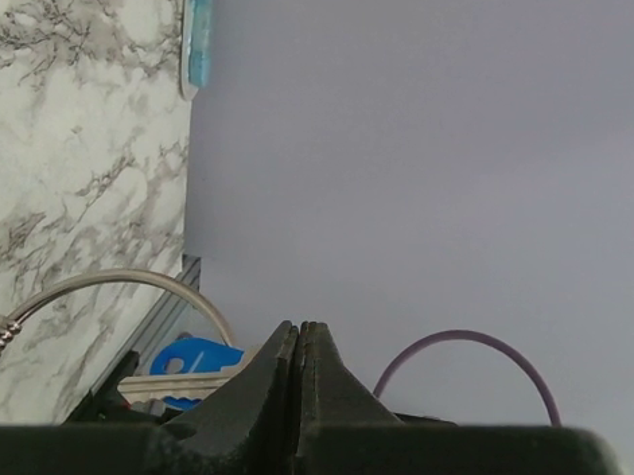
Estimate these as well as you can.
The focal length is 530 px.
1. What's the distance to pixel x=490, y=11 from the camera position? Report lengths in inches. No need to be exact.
~23 inches
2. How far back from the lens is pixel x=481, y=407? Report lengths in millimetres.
~791 millimetres
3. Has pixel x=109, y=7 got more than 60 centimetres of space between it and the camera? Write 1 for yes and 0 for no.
0
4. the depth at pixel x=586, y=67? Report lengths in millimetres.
~579 millimetres
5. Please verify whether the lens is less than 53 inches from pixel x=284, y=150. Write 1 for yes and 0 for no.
1
